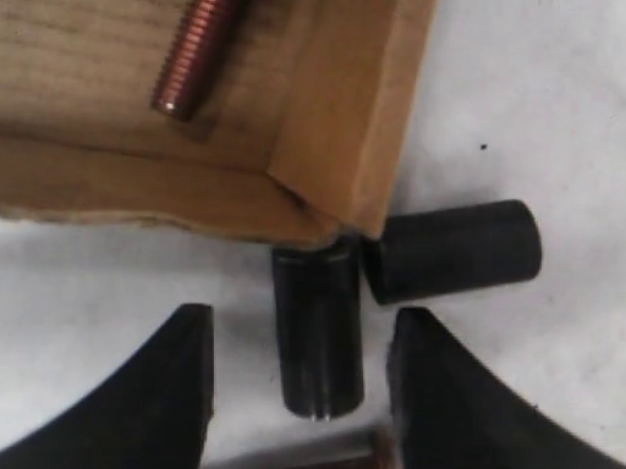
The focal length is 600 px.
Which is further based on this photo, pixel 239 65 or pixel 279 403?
pixel 279 403

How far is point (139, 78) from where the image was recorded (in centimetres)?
11.5

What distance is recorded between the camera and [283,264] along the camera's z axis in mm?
118

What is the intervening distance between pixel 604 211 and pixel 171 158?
3.96 inches

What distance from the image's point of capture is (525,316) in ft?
0.487

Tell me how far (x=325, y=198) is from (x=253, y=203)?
0.015 metres

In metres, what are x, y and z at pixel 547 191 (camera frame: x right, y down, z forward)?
(0.054, -0.010, 0.141)

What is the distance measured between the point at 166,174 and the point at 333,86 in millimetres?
35

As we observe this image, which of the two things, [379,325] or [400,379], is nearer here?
[400,379]

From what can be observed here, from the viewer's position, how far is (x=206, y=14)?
10.5 cm

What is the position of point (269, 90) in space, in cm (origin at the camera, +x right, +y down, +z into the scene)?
(-0.9, -2.9, 12.0)

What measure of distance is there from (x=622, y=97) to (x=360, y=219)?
0.085 meters

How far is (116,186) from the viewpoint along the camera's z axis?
99mm

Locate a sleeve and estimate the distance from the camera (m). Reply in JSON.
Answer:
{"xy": [319, 330], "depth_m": 0.122}

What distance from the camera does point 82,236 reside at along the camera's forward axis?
123 millimetres

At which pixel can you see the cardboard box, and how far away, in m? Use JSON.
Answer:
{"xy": [358, 104], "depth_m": 0.091}

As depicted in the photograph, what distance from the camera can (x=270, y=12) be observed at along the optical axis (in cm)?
11.6

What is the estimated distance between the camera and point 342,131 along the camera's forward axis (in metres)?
0.095

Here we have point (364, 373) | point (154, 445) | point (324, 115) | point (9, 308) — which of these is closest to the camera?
point (154, 445)
